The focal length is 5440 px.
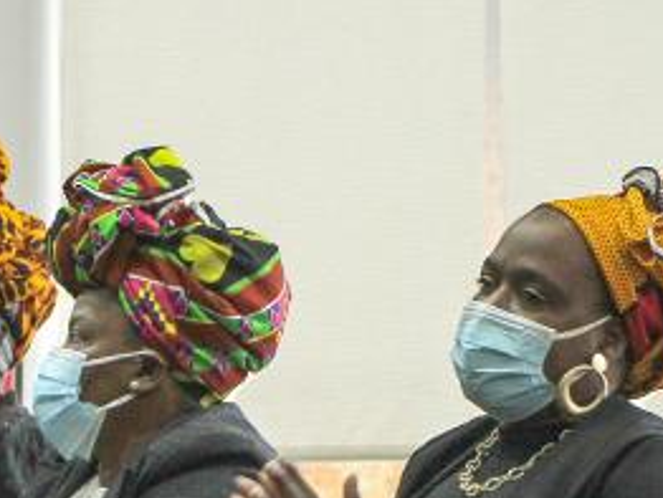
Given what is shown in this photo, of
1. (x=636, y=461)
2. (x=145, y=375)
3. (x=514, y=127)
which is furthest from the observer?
(x=514, y=127)

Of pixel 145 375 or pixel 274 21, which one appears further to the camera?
pixel 274 21

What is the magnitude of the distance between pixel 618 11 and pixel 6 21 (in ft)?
7.16

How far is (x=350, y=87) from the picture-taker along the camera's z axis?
34.0ft

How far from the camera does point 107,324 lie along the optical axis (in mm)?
7442

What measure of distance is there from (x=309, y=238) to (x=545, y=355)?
3.91 metres

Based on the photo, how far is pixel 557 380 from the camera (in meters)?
6.58

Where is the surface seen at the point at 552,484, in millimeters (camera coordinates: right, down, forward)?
(260, 276, 6377)

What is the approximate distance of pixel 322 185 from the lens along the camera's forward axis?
34.2 ft

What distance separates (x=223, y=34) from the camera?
35.5 ft

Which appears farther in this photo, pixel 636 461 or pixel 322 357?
pixel 322 357

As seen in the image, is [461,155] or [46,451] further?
[461,155]

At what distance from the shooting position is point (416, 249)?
10.1m

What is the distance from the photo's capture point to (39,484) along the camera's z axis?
767 cm

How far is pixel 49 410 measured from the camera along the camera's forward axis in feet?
24.3

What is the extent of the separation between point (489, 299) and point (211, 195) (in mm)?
4123

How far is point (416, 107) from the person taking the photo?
1015 cm

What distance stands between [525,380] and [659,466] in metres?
0.37

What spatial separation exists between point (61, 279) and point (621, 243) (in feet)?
4.11

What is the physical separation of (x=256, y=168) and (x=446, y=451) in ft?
12.5

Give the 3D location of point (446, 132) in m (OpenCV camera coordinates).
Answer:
(0.21, -0.21, 10.04)

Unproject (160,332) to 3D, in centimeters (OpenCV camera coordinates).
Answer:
(-23, 11, 736)

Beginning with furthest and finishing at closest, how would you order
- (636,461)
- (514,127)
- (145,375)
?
(514,127) → (145,375) → (636,461)
